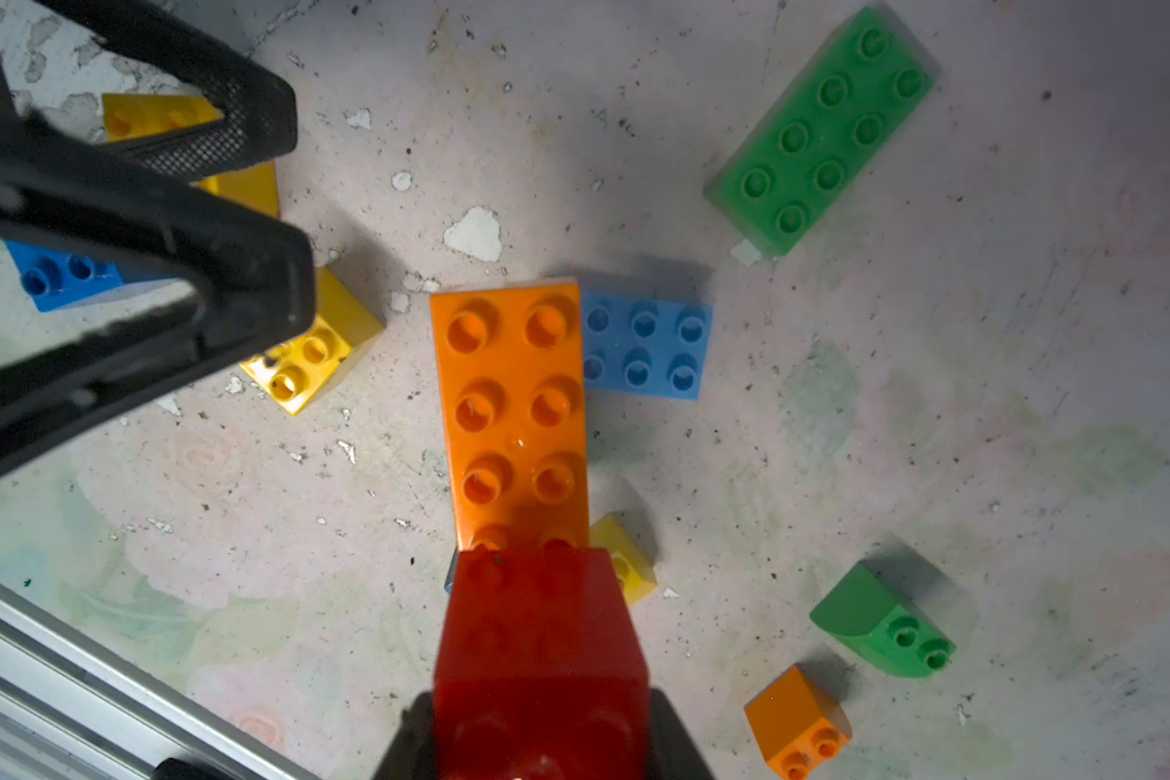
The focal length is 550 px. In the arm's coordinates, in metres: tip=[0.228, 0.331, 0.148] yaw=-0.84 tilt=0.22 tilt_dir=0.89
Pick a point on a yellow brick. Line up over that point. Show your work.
Yellow brick: pixel (641, 571)
Where the gripper would land: (531, 714)
Error right in the picture ≈ 0.040 m
Error up in the picture ≈ -0.041 m, ignoring height (the point only appears above the landing spot because of the viewpoint)
Picture right, in the arm's axes = (cos(yaw), sin(yaw)) = (cos(-0.84), sin(-0.84)) = (0.667, -0.745)
Picture up, in the arm's axes = (-sin(yaw), cos(yaw)) = (0.745, 0.667)
Move = error right * picture right + error up * picture up = 0.040 * (0.667, -0.745) + (-0.041) * (0.745, 0.667) = (-0.004, -0.057) m
Goal = tip + move = (0.228, 0.331) + (-0.004, -0.057) = (0.224, 0.274) m
Distance to move = sqrt((-0.004)^2 + (-0.057)^2) = 0.057 m
Lined up before moving (within 0.02 m)? 0.057 >= 0.02, so no
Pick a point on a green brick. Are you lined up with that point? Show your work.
Green brick: pixel (863, 83)
Where the gripper would land: (531, 714)
Error right in the picture ≈ 0.099 m
Error up in the picture ≈ 0.121 m
Picture right, in the arm's axes = (cos(yaw), sin(yaw)) = (cos(-0.84), sin(-0.84)) = (0.667, -0.745)
Picture up, in the arm's axes = (-sin(yaw), cos(yaw)) = (0.745, 0.667)
Move = error right * picture right + error up * picture up = 0.099 * (0.667, -0.745) + 0.121 * (0.745, 0.667) = (0.156, 0.007) m
Goal = tip + move = (0.228, 0.331) + (0.156, 0.007) = (0.384, 0.338) m
Distance to move = sqrt(0.156^2 + 0.007^2) = 0.156 m
Lined up (within 0.02 m)? 0.156 >= 0.02, so no
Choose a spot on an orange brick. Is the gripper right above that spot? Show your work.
Orange brick: pixel (798, 720)
Where the gripper would land: (531, 714)
Error right in the picture ≈ 0.110 m
Error up in the picture ≈ -0.105 m
Picture right, in the arm's axes = (cos(yaw), sin(yaw)) = (cos(-0.84), sin(-0.84)) = (0.667, -0.745)
Picture up, in the arm's axes = (-sin(yaw), cos(yaw)) = (0.745, 0.667)
Move = error right * picture right + error up * picture up = 0.110 * (0.667, -0.745) + (-0.105) * (0.745, 0.667) = (-0.005, -0.152) m
Goal = tip + move = (0.228, 0.331) + (-0.005, -0.152) = (0.223, 0.179) m
Distance to move = sqrt((-0.005)^2 + (-0.152)^2) = 0.152 m
Lined up (within 0.02 m)? 0.152 >= 0.02, so no
